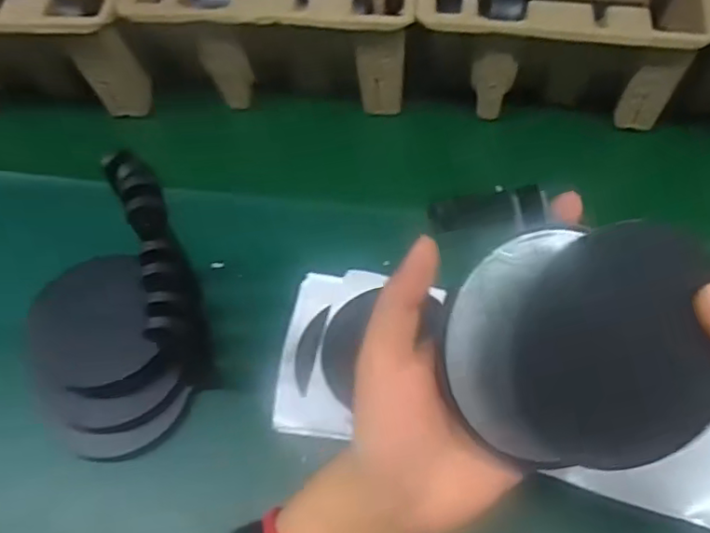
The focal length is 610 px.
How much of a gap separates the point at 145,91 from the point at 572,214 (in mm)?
444

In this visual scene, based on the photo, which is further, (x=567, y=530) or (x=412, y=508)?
(x=567, y=530)

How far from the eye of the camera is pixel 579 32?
1.502ft

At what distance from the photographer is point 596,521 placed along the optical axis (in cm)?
41.9

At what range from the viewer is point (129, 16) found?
1.639 feet

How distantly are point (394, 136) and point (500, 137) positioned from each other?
0.353ft

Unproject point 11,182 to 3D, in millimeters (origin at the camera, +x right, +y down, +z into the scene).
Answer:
(-458, -109, 900)

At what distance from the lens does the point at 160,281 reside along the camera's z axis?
0.360 meters

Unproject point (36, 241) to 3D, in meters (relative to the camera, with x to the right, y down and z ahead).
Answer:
(-0.442, -0.030, 0.928)

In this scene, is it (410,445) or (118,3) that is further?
(118,3)

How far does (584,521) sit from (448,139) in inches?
15.17

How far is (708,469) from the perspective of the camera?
34.6 centimetres

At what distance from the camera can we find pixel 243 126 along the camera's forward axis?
1.900ft

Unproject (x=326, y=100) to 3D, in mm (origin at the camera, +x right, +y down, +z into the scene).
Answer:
(-22, -157, 607)

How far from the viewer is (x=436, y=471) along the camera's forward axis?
0.787 ft

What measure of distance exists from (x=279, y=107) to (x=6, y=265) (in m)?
0.520

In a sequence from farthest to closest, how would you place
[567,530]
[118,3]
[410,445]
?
[118,3] > [567,530] > [410,445]

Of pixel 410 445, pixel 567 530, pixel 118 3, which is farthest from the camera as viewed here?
pixel 118 3

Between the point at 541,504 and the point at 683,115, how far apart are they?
1.208ft

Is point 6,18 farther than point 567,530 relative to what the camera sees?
Yes

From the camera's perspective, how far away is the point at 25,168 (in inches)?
35.45

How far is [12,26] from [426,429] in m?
0.450

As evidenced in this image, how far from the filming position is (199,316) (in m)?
0.419
